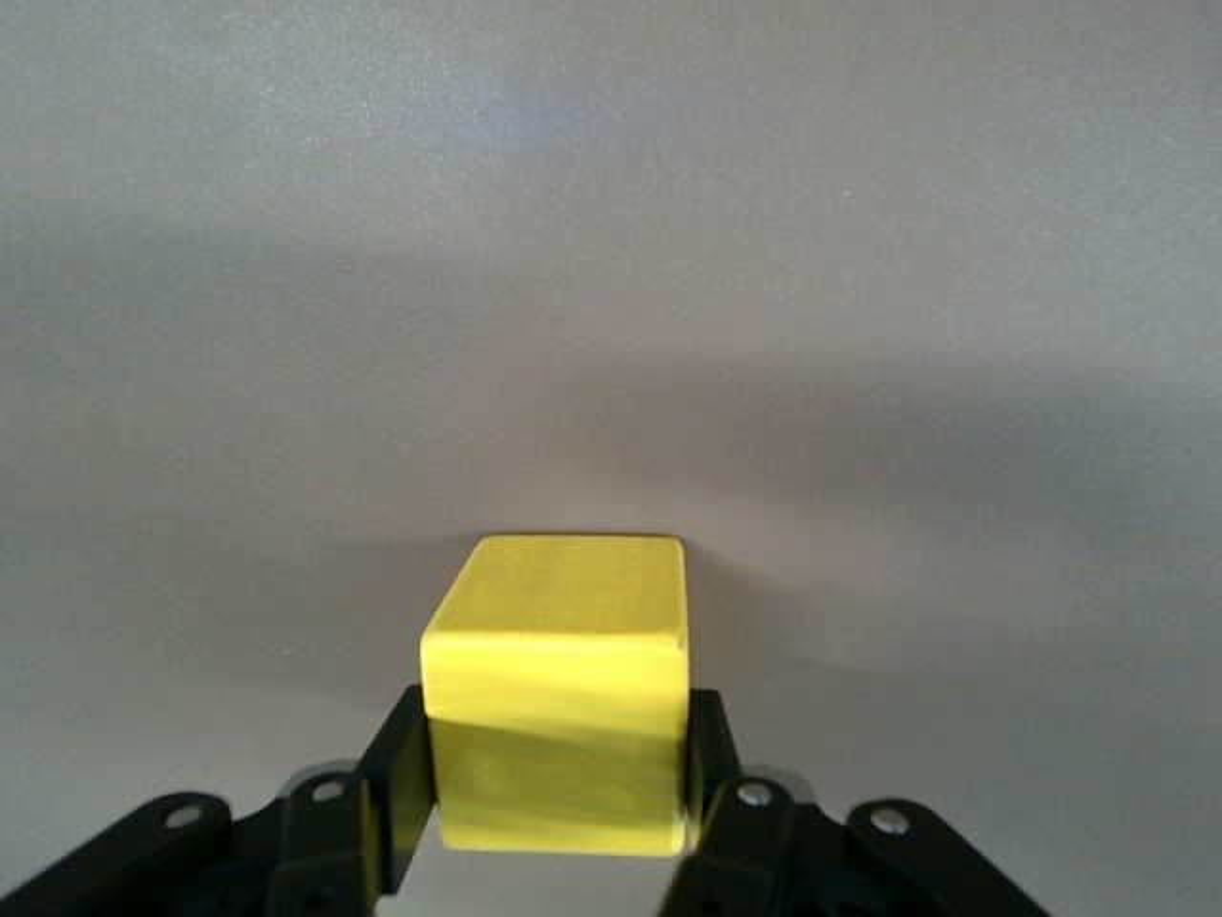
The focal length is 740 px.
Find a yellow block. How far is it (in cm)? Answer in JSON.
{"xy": [554, 648], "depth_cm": 13.3}
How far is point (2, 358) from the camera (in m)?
0.179
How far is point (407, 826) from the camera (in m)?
0.130
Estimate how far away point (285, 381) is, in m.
0.175
